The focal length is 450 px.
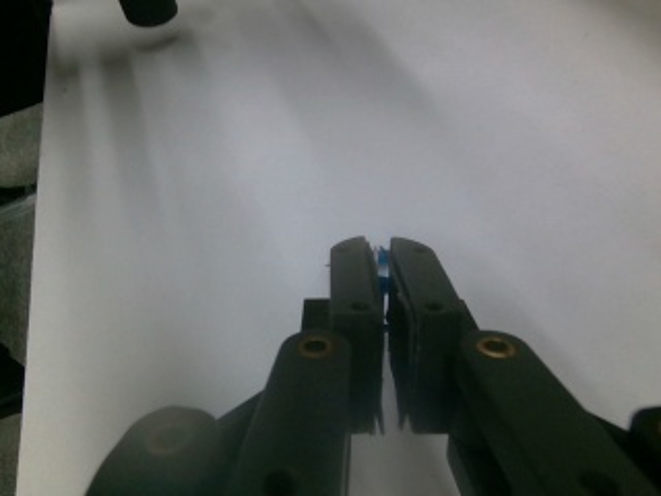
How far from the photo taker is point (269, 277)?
0.14m

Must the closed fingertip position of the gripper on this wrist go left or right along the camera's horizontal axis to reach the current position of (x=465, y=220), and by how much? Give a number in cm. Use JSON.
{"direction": "right", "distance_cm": 3.1}

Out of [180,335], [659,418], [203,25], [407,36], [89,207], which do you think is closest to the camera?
[659,418]

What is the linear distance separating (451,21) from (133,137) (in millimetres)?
143

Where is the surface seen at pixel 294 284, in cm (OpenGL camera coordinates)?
(-1.1, -1.1, -13.5)

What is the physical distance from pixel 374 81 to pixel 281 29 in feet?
0.20

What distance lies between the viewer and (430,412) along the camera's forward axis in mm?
76

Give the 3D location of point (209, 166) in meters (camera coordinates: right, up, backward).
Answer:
(-0.045, 0.030, -0.168)

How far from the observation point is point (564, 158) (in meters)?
0.14

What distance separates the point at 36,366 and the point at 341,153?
0.386 feet

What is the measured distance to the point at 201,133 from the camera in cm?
17.9

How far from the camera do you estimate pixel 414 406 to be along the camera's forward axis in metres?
0.08

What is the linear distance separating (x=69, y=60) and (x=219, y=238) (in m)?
0.15

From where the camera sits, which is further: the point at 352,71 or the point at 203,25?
the point at 203,25

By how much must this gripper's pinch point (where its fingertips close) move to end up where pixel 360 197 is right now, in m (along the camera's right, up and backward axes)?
(-0.001, 0.023, -0.036)

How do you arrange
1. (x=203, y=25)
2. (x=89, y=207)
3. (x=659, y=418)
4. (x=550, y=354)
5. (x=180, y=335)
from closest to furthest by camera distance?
1. (x=659, y=418)
2. (x=550, y=354)
3. (x=180, y=335)
4. (x=89, y=207)
5. (x=203, y=25)

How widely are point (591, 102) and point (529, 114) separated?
2.2 cm

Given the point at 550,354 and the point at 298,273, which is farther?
the point at 298,273

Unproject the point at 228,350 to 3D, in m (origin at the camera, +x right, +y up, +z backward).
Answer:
(-0.029, -0.029, -0.127)

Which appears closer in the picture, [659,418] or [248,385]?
[659,418]

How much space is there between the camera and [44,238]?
16.2 cm

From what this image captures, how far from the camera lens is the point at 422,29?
0.19 meters

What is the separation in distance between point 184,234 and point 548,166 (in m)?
0.12

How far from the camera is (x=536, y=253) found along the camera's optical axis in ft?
0.42

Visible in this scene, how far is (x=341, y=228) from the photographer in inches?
5.62

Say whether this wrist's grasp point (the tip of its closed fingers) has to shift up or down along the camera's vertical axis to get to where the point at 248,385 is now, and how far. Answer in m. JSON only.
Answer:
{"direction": "down", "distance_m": 0.030}

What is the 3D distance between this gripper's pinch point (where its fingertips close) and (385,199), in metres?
0.04
